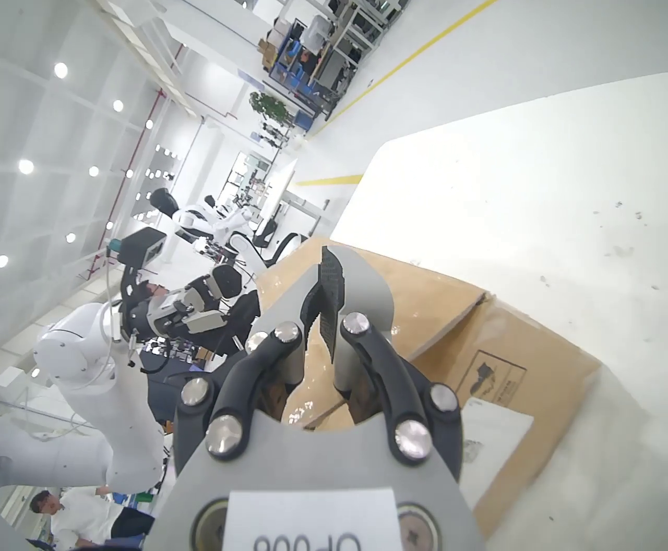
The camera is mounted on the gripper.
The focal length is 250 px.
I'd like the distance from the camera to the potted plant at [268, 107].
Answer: 5.23 m
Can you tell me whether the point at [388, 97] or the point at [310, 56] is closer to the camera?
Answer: the point at [388, 97]
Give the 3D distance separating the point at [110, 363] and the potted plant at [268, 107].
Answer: 6.10 m
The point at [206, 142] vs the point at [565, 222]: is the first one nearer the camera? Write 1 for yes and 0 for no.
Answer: 0
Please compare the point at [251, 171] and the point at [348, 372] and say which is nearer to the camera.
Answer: the point at [348, 372]
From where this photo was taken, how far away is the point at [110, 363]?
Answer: 0.33 m
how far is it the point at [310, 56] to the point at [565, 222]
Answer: 5.57 m
